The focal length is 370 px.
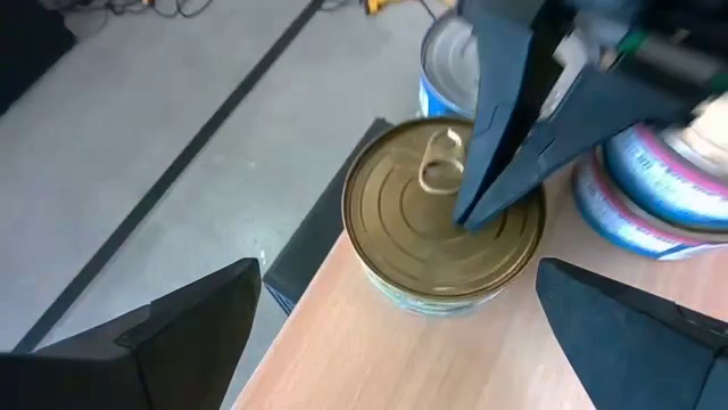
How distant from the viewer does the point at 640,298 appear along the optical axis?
7.7 centimetres

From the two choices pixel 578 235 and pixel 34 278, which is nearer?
pixel 578 235

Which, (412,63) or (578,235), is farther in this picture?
(412,63)

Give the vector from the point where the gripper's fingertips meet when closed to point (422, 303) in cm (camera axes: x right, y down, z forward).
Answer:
(1.3, 2.0, 4.3)

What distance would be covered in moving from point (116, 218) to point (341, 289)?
1.50m

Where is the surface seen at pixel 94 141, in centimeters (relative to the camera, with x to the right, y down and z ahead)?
(-116.2, -28.4, 155.5)

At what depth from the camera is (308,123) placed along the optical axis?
1.41 m

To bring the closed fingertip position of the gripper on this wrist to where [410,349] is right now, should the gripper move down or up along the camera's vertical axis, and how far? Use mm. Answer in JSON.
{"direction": "down", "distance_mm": 55}

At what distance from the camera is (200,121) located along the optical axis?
1505 millimetres

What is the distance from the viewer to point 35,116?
1.67 m

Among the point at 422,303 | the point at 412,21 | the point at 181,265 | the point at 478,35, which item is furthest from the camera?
the point at 412,21

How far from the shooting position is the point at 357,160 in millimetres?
173

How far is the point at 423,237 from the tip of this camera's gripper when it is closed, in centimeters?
4.8

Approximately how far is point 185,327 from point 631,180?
0.18 meters

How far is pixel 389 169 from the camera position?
0.553 ft

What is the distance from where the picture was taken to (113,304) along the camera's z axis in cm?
124.3

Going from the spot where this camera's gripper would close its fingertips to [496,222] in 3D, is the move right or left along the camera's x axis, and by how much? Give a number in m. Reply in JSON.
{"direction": "right", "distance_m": 0.043}

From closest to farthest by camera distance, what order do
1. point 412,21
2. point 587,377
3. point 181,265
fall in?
point 587,377, point 181,265, point 412,21

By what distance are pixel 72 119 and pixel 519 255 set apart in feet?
6.80

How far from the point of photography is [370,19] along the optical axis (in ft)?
5.19

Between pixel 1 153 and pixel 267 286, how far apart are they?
1.73m

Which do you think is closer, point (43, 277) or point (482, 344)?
point (482, 344)

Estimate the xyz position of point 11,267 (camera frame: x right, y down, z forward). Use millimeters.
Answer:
(-1340, 221, 1375)

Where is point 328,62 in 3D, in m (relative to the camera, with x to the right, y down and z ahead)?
(-0.162, -0.605, 1.521)

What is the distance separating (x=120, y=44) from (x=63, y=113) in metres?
0.42

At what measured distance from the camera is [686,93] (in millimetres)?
102

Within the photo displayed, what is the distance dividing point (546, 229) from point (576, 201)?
24 mm
